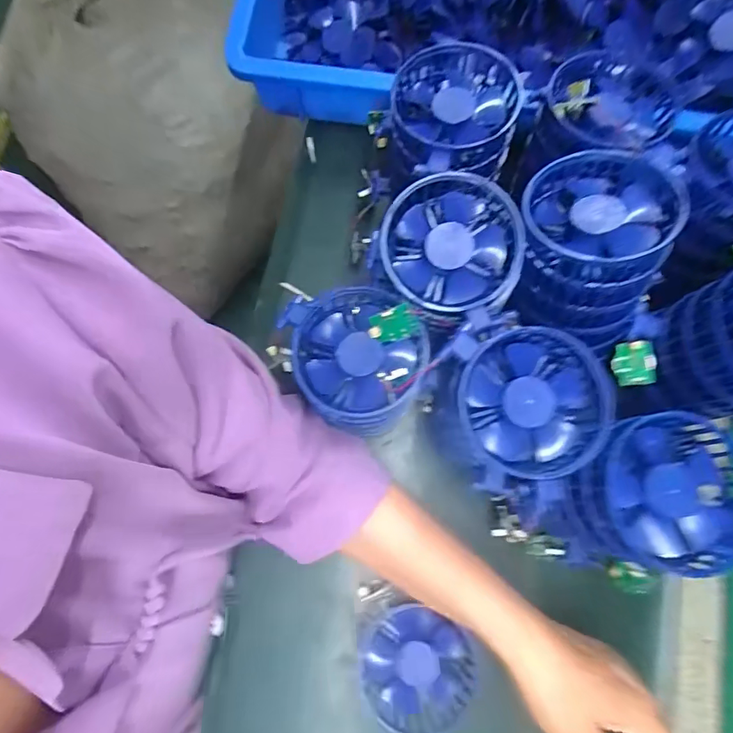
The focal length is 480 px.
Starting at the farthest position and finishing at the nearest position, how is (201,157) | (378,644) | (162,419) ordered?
(201,157) > (378,644) > (162,419)

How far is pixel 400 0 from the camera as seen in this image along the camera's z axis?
0.439 metres

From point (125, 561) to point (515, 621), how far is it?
252 millimetres

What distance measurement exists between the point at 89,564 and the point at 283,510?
0.148 meters

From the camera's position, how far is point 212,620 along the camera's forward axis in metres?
0.314

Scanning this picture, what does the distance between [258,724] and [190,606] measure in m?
0.185

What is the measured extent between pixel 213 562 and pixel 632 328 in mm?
331

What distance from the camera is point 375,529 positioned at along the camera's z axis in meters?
0.340

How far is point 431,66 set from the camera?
0.354 m

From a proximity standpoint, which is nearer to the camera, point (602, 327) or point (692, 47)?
point (602, 327)

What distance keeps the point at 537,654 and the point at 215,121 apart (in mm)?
912

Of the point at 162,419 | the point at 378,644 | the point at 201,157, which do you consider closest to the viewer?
the point at 162,419

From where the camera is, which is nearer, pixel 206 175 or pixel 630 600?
pixel 630 600

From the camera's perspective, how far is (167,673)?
0.270 m

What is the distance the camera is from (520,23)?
44.3cm

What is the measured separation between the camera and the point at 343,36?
458 millimetres

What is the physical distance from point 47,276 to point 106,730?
0.187m

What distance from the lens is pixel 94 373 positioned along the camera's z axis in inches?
7.62

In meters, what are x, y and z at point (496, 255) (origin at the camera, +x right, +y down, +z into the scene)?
(0.084, -0.073, 0.310)

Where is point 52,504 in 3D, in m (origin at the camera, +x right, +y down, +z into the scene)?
(-0.117, 0.051, 0.176)

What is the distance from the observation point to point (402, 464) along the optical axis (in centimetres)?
43.1

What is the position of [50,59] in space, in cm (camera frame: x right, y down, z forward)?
(-64.8, -63.0, 94.8)

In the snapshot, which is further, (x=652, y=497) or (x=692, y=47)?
(x=692, y=47)
